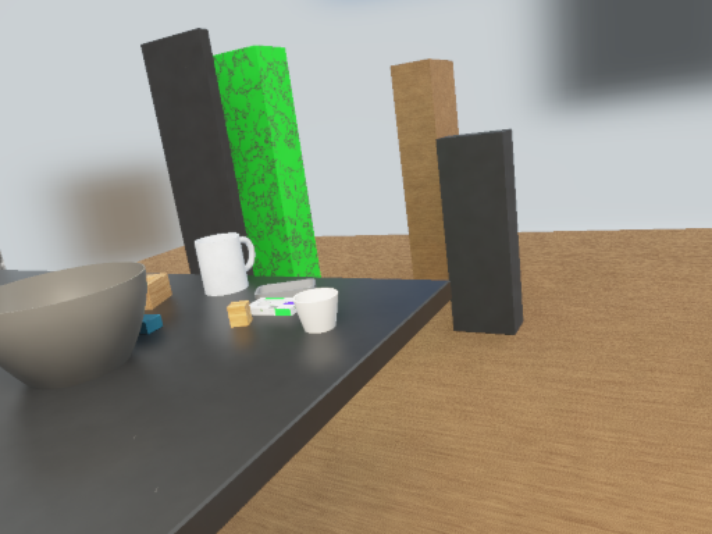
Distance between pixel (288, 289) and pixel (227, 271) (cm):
10.5
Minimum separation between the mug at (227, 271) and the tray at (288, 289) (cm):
5.3
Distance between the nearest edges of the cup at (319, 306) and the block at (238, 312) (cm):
7.7
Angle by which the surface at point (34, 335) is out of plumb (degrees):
14
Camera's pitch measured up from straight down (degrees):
75
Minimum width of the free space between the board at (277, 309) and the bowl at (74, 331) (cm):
13.3
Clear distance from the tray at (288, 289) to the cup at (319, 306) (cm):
11.0
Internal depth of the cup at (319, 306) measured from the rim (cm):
3.4
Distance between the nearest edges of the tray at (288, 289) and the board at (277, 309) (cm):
0.6
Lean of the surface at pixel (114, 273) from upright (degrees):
8
